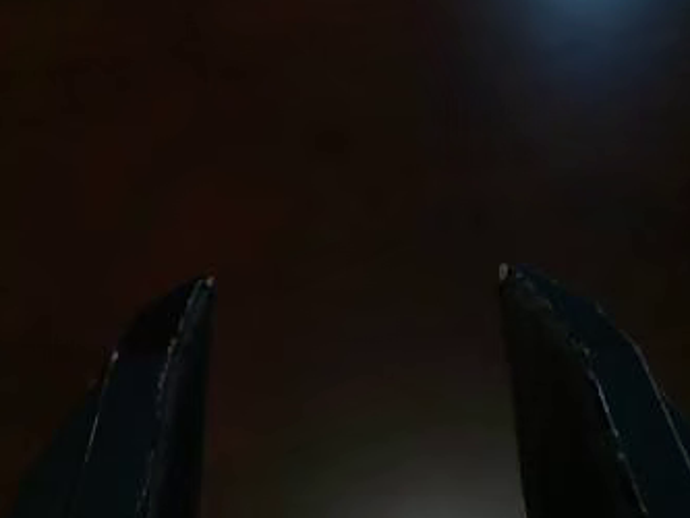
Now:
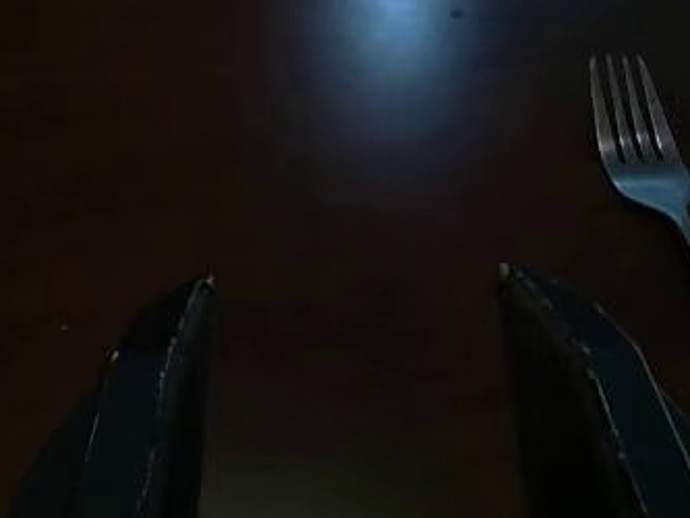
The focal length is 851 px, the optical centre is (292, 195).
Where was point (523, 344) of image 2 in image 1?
on the gripper
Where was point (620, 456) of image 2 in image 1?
on the gripper
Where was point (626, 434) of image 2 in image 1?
on the gripper
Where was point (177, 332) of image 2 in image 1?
on the gripper
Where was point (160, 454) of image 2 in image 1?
on the gripper
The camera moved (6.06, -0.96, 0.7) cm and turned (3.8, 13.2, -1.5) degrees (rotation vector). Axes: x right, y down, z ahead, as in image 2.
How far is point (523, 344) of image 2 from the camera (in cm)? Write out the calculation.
Match in image 1: it moves with the camera, so can't triangulate
Depth by eye: about 10.0 cm
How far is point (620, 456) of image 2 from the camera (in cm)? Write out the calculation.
Match in image 1: it moves with the camera, so can't triangulate
Depth by eye: about 7.4 cm
